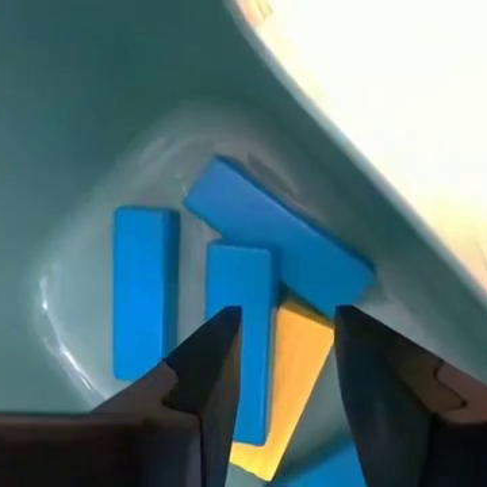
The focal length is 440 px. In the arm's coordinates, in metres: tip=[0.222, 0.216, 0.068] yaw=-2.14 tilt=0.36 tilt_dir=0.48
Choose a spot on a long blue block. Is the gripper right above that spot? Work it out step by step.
Long blue block: pixel (326, 272)
Going straight down, the gripper lands at: (322, 269)
Gap right in the image ≈ 0.001 m
Gap up in the image ≈ -0.002 m
Image right, in the arm's axes = (cos(yaw), sin(yaw)) = (cos(-2.14), sin(-2.14)) = (-0.539, -0.842)
Image up, in the arm's axes = (-sin(yaw), cos(yaw)) = (0.842, -0.539)
Move = gap right × image right + gap up × image up = 0.001 × (-0.539, -0.842) + (-0.002) × (0.842, -0.539) = (-0.002, 0.000) m
New position = tip + move = (0.222, 0.216) + (-0.002, 0.000) = (0.220, 0.216) m
Length of the move = √((-0.002)² + 0.000²) = 0.002 m
Lined up (within 0.02 m)? 0.002 < 0.02, so yes
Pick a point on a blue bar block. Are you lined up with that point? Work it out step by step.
Blue bar block: pixel (145, 227)
Going straight down, the gripper lands at: (322, 269)
Gap right in the image ≈ -0.072 m
Gap up in the image ≈ 0.012 m
Image right, in the arm's axes = (cos(yaw), sin(yaw)) = (cos(-2.14), sin(-2.14)) = (-0.539, -0.842)
Image up, in the arm's axes = (-sin(yaw), cos(yaw)) = (0.842, -0.539)
Move = gap right × image right + gap up × image up = -0.072 × (-0.539, -0.842) + 0.012 × (0.842, -0.539) = (0.049, 0.054) m
New position = tip + move = (0.222, 0.216) + (0.049, 0.054) = (0.271, 0.270) m
Length of the move = √(0.049² + 0.054²) = 0.073 m
Lined up (within 0.02 m)? 0.073 ≥ 0.02, so no
